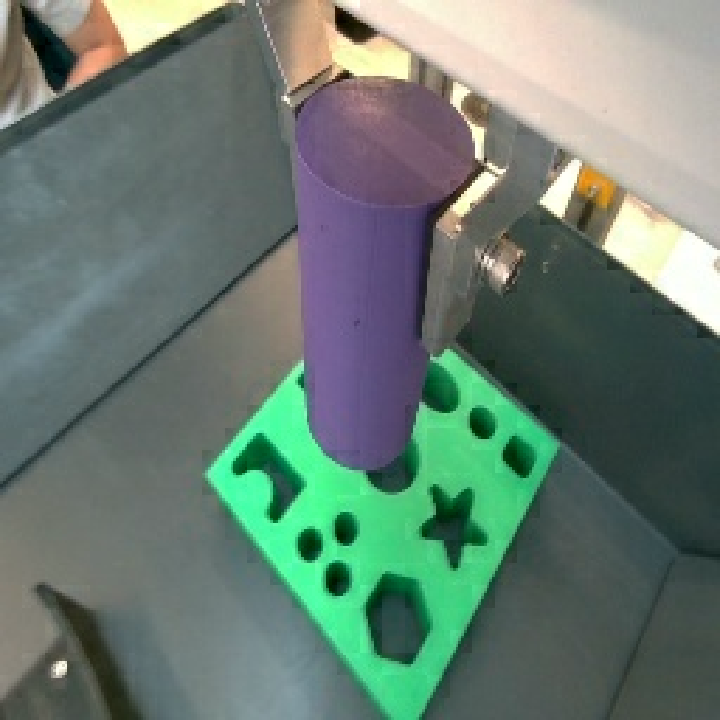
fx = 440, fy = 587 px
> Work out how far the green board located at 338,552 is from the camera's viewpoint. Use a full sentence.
The z-distance from the camera to the green board located at 338,552 is 35.8 cm.
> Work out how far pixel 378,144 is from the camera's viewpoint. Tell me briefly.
The z-distance from the camera to pixel 378,144 is 12.0 cm.
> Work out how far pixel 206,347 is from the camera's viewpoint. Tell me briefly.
The z-distance from the camera to pixel 206,347 is 51.1 cm.
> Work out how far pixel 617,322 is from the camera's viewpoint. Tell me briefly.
The z-distance from the camera to pixel 617,322 is 36.5 cm.
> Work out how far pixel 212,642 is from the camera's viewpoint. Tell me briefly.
The z-distance from the camera to pixel 212,642 is 37.4 cm.
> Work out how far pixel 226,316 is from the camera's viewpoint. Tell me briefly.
The z-distance from the camera to pixel 226,316 is 53.0 cm.
